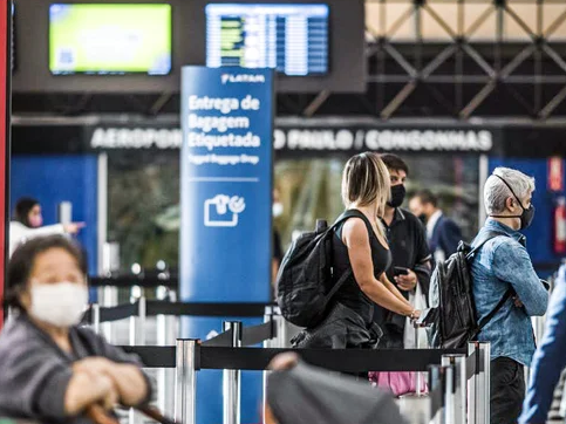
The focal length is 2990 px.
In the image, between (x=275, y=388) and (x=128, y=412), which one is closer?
(x=275, y=388)

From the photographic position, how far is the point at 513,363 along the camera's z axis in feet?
45.7

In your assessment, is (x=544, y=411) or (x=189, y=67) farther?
(x=189, y=67)

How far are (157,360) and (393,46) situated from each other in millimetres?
36787

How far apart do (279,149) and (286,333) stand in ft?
98.8

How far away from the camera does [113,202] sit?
5150cm

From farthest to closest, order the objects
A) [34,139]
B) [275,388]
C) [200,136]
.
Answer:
[34,139]
[200,136]
[275,388]

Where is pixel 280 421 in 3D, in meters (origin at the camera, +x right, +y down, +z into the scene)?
(-0.01, 0.58, 8.32)

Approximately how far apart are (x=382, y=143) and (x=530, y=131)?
2463 millimetres

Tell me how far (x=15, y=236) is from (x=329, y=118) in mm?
23476

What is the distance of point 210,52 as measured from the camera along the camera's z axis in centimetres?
2601

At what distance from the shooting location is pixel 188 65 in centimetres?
2594

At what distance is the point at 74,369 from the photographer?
8443mm

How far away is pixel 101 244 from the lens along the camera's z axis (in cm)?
5084

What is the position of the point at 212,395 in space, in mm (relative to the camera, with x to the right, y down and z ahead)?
(-520, 1356, 22133)

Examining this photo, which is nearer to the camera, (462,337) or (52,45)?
(462,337)

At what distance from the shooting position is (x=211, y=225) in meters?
22.8

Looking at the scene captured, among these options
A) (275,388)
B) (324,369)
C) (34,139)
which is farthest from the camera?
(34,139)

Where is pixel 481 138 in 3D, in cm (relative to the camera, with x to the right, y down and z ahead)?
(330, -122, 4991)

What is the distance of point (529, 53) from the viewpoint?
160 feet

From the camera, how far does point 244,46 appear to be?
26.0 m

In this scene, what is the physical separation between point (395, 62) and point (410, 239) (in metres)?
33.2

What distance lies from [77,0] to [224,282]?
428cm
